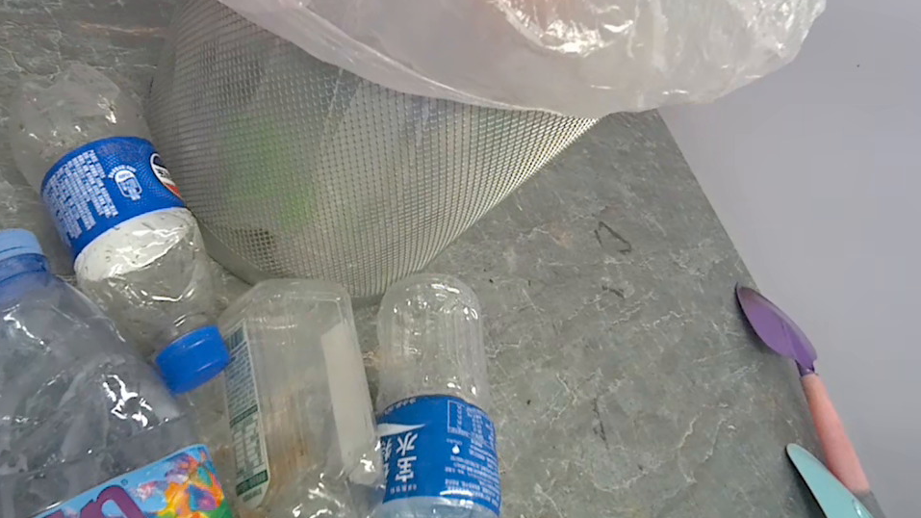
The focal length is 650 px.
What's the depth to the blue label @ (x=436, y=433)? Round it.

31 cm

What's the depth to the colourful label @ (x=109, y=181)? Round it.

30 cm

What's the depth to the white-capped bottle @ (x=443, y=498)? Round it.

30 cm

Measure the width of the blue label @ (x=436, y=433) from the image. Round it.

6 cm

